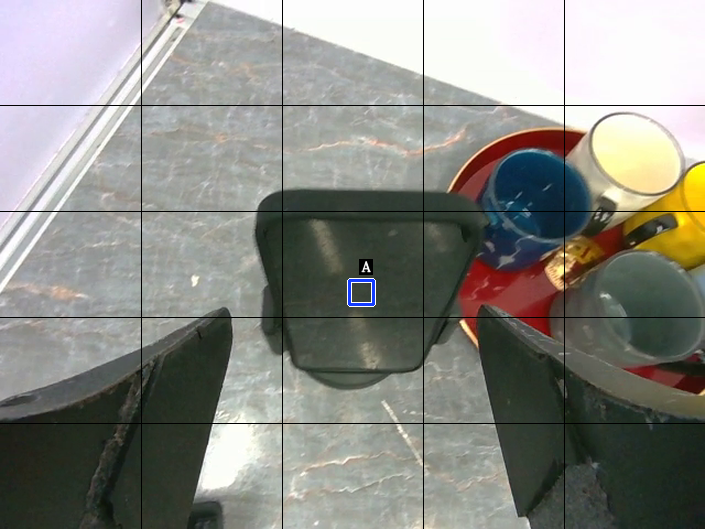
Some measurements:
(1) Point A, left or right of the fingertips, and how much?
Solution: right: 0.3 cm
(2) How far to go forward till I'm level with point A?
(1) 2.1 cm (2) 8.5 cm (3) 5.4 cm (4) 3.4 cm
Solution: 1
